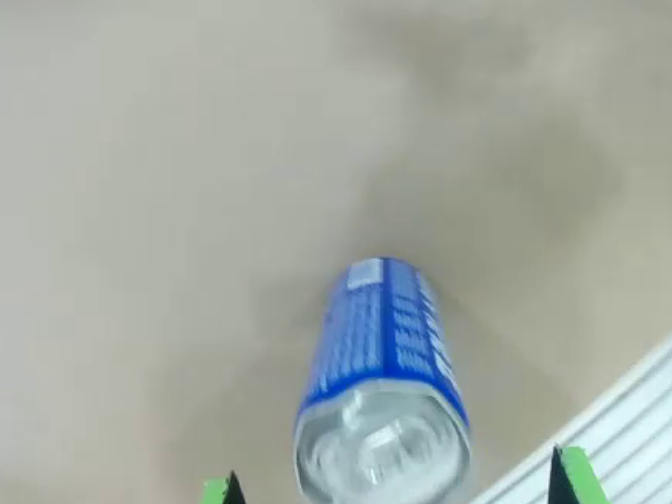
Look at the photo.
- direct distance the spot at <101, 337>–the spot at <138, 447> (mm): 70
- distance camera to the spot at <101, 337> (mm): 284
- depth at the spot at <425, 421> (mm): 140
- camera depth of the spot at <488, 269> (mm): 262
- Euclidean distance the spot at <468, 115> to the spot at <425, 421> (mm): 153
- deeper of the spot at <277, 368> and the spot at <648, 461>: spot at <648, 461>
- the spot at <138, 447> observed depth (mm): 300
